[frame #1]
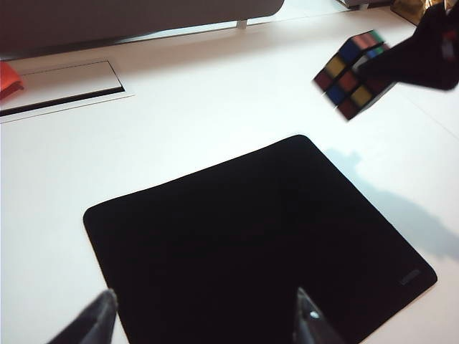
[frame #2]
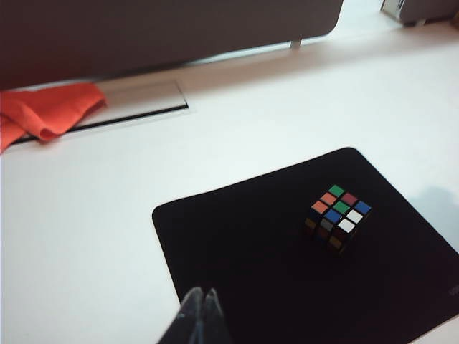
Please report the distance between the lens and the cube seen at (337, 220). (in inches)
15.7
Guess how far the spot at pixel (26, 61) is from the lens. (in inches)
22.5
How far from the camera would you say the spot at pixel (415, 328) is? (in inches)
14.7
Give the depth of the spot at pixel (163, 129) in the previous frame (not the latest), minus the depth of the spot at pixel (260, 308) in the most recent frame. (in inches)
5.2
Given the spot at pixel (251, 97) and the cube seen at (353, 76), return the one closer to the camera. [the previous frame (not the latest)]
cube seen at (353, 76)
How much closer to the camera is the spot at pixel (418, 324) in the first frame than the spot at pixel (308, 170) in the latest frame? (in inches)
5.9
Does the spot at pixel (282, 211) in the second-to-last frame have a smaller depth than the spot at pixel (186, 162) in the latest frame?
Yes
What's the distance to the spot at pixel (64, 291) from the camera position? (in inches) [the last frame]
15.2
